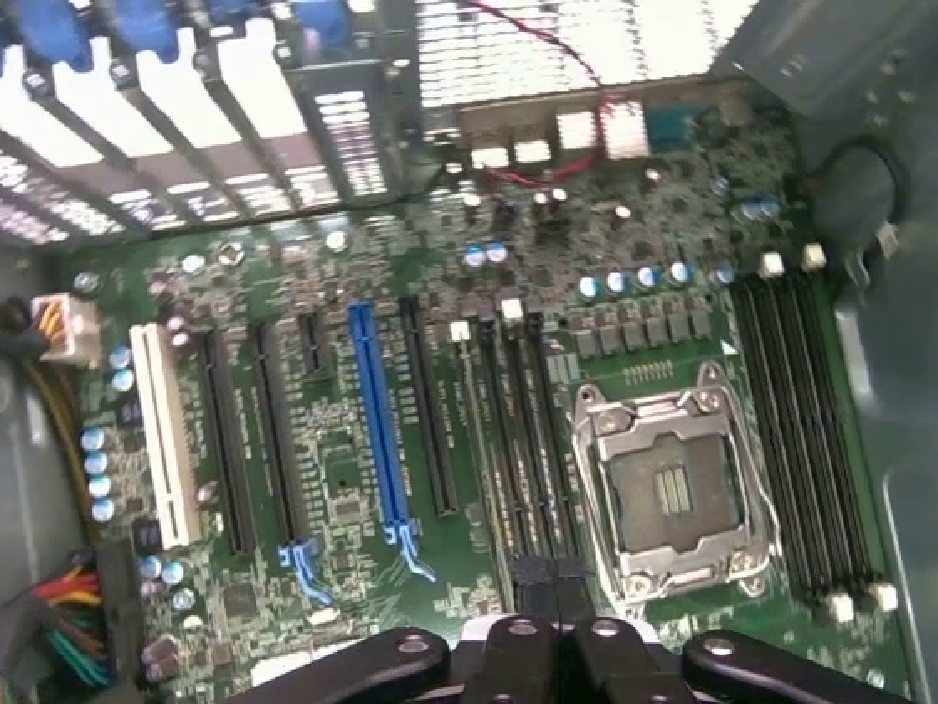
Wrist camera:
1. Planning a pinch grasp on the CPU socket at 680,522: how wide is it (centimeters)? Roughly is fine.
8 cm
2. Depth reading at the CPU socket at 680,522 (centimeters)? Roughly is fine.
28 cm
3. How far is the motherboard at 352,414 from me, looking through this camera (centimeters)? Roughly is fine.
27 cm
